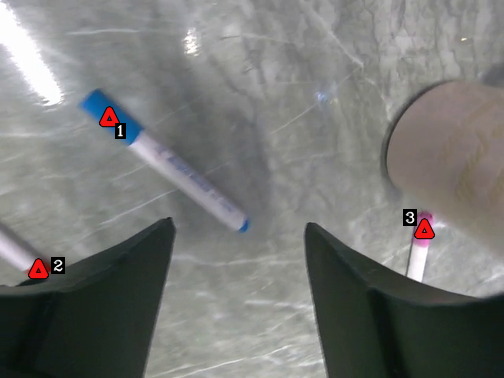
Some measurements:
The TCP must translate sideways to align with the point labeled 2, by twelve centimetres left.
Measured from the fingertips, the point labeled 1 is nine centimetres away.
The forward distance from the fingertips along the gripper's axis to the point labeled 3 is six centimetres.
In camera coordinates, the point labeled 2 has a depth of nineteen centimetres.
